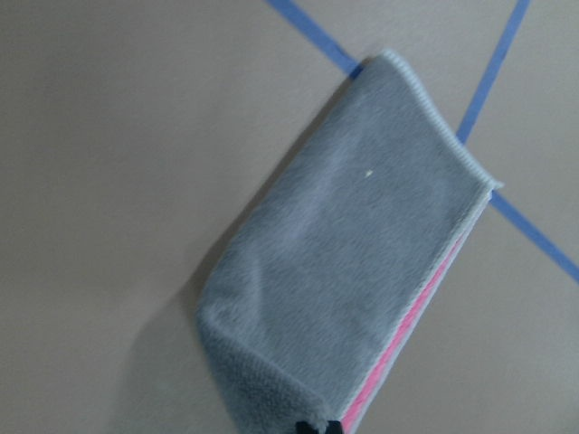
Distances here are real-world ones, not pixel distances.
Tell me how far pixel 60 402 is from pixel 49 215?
0.082 m

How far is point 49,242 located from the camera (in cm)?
17.7

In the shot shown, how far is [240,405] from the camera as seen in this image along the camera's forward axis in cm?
18.6

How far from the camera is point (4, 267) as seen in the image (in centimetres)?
17.1

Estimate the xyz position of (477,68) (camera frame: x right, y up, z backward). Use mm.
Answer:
(122, 98, -272)

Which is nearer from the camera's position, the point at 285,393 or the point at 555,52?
the point at 285,393

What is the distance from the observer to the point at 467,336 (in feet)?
0.915

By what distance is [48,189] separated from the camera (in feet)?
0.579

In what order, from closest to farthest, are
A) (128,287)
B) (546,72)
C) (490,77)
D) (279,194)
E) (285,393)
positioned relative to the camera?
1. (285,393)
2. (128,287)
3. (279,194)
4. (490,77)
5. (546,72)

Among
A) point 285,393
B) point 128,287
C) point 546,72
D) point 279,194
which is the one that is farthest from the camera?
point 546,72

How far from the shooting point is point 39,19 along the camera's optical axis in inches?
6.75

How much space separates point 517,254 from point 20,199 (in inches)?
11.78

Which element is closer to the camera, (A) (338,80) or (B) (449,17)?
(A) (338,80)

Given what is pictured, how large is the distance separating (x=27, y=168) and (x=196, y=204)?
71 mm

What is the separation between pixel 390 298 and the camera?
246 millimetres

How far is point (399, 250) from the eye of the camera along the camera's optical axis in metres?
0.249

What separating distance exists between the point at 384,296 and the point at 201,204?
4.66 inches

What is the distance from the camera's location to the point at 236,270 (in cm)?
20.8

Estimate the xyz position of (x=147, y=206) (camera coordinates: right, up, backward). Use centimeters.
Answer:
(-6.5, 0.6, -19.3)

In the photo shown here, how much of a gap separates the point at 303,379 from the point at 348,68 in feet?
0.559

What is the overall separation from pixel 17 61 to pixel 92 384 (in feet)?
0.463

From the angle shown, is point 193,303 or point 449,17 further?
point 449,17

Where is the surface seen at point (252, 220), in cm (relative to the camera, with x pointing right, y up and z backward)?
(-1.8, -0.1, -21.2)
